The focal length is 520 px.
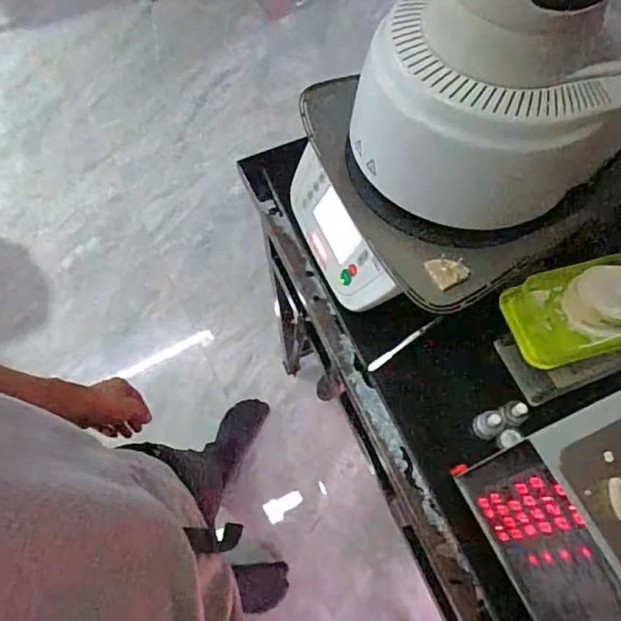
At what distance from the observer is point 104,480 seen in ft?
1.235

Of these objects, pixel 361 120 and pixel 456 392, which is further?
pixel 456 392

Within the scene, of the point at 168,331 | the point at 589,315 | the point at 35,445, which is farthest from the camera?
the point at 168,331

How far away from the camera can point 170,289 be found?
1607mm

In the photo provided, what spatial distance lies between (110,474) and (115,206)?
1.502 metres

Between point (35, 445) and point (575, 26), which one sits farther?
point (575, 26)

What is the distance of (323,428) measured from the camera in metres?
1.414

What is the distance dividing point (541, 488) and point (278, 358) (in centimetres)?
105.7

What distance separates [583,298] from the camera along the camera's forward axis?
0.607 metres

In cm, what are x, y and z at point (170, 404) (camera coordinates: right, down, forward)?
(-37.9, 25.3, 139.1)

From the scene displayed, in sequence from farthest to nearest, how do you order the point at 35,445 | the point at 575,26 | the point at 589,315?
1. the point at 589,315
2. the point at 575,26
3. the point at 35,445

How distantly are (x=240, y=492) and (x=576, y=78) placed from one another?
3.849ft

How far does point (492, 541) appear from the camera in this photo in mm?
583

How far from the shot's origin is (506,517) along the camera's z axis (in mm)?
552

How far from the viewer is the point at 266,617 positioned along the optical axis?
1.194 meters

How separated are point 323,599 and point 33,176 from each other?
1617 mm

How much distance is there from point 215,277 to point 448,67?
1251mm

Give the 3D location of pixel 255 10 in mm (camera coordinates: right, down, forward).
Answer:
(-218, -1183, 2025)

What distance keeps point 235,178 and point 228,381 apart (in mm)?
747

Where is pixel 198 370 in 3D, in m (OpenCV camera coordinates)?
(-0.320, 0.171, 1.468)

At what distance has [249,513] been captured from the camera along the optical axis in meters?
1.312

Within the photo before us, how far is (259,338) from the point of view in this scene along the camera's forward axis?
1534 mm

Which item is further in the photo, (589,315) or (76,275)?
(76,275)
